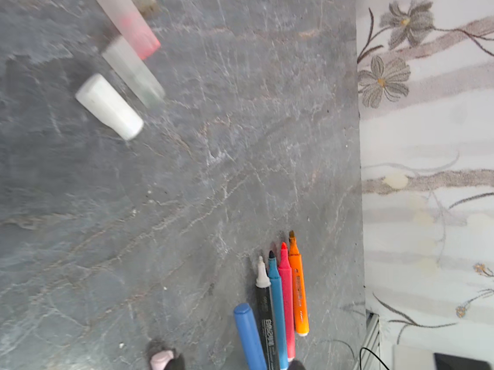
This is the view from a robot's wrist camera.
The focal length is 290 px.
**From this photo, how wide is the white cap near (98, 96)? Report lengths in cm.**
1.6 cm.

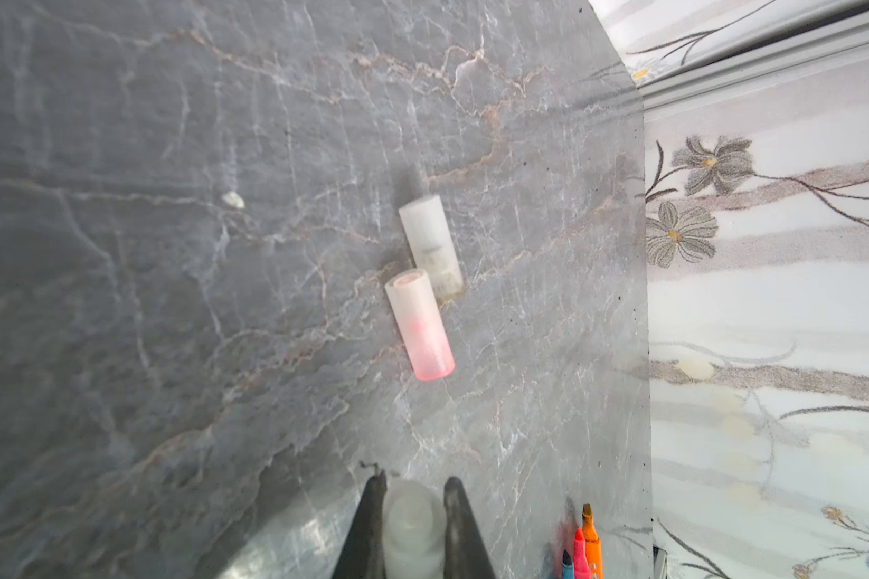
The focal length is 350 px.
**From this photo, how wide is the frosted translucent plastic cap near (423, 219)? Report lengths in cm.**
1.5 cm.

